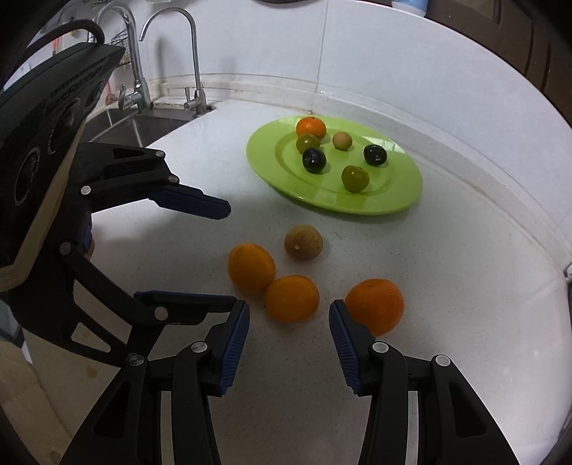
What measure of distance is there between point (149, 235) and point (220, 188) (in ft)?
0.29

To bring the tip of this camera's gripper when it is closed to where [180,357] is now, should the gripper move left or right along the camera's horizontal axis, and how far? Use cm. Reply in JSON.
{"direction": "left", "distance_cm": 4.2}

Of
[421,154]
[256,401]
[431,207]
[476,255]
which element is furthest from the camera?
[421,154]

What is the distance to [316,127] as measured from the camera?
0.844ft

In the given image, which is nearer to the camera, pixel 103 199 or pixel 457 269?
pixel 103 199

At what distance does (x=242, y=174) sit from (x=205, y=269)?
0.12m

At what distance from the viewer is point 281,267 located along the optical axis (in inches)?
6.73

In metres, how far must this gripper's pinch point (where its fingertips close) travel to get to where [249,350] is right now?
0.04

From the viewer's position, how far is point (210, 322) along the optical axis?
14.1 centimetres

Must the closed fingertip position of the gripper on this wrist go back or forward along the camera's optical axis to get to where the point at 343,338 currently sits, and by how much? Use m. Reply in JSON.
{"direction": "back", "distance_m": 0.040}

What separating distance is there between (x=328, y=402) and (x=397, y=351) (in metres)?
0.08

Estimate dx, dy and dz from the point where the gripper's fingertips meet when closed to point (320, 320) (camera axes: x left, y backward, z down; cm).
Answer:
(-2.1, -1.9, 1.6)

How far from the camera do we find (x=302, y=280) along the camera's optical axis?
13.6 cm

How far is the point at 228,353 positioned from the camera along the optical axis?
3.02 inches

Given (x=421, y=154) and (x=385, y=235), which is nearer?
(x=385, y=235)

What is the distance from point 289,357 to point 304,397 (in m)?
0.03

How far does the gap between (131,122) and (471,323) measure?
0.77 m

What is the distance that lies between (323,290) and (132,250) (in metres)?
0.17

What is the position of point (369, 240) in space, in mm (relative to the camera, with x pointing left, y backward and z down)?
(-73, -192, -4)

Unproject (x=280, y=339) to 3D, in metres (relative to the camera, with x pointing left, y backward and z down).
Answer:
(0.006, -0.138, 0.063)

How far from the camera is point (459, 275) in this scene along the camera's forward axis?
0.18 meters

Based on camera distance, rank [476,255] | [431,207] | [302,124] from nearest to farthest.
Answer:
[476,255]
[431,207]
[302,124]

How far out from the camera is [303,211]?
0.21 metres

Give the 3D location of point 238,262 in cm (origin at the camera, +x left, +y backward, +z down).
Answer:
(3.3, -14.3, 1.1)

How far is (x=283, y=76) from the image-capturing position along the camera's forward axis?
1.113ft

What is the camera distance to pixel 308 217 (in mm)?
203

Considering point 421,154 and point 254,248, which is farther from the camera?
point 421,154
